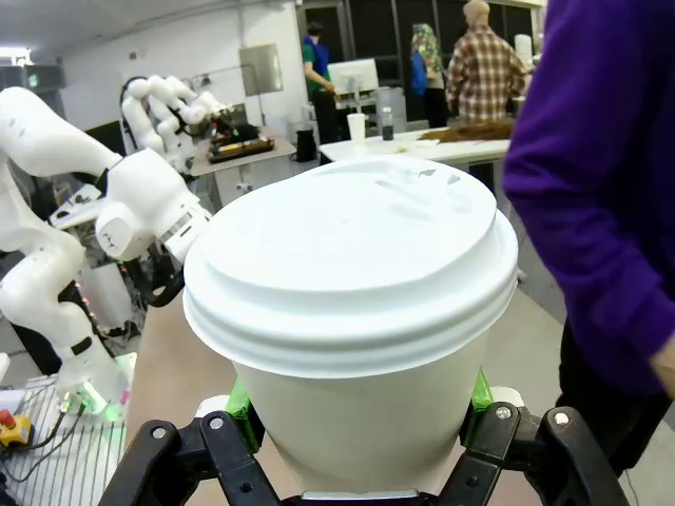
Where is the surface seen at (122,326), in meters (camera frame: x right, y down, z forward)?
(-1.447, 0.440, 2.289)

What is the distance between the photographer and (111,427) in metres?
0.71

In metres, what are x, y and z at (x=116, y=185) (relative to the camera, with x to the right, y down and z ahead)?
(-0.317, -0.109, 0.481)

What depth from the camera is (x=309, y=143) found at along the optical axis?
5221 millimetres

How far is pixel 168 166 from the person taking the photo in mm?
512

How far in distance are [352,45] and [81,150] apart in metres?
6.07

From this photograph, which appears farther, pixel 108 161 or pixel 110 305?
pixel 110 305

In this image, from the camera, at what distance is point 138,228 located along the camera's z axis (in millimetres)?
508

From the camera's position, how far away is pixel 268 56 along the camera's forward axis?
18.027 feet

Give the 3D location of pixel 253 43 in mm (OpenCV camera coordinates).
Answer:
(-1336, -3453, 5342)

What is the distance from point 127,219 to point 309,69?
401.5cm

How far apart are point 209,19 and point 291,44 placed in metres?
1.41

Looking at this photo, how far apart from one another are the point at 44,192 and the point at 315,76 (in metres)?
3.01

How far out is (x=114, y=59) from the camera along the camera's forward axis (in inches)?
186.10

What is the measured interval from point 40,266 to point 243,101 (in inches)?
229.04

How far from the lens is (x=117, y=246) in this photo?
0.52 meters

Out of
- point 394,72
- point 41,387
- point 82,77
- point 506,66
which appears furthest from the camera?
point 394,72

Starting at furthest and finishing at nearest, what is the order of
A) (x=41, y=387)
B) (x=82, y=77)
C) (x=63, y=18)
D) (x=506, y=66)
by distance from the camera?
1. (x=82, y=77)
2. (x=63, y=18)
3. (x=506, y=66)
4. (x=41, y=387)

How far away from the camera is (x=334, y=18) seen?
5388mm

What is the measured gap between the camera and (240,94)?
5.65 meters

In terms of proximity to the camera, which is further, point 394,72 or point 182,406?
point 394,72

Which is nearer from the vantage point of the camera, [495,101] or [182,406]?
[182,406]

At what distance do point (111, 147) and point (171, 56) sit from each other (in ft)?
11.56
